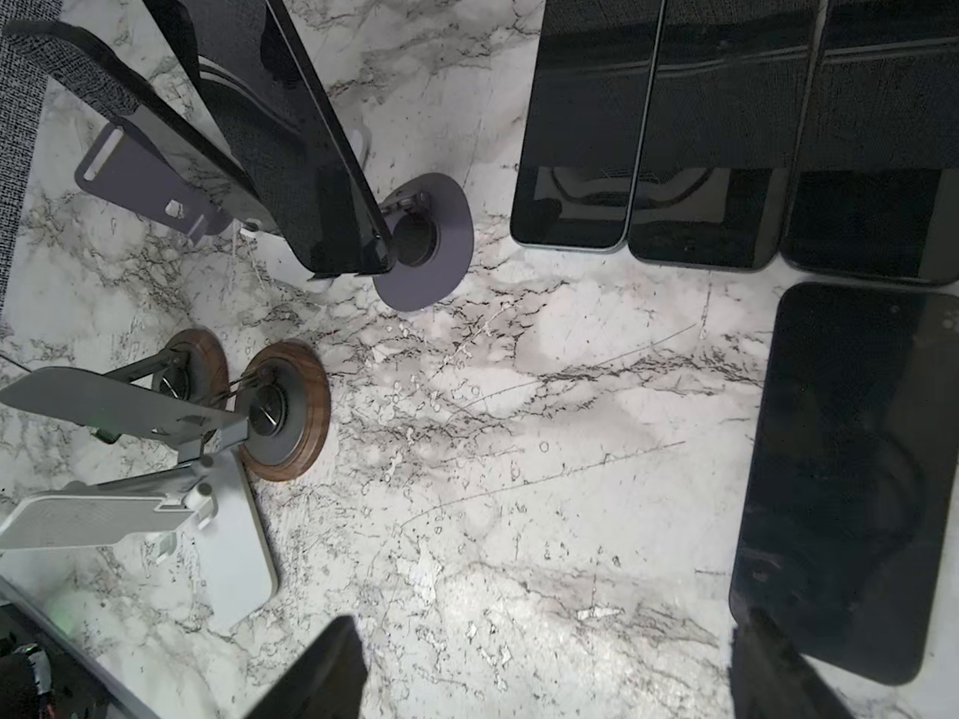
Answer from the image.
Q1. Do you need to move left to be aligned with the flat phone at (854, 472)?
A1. no

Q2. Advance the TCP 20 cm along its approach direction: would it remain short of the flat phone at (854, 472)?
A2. no

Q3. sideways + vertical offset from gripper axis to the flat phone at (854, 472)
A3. right: 13.7 cm, down: 4.8 cm

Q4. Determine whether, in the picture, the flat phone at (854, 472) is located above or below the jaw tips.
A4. above

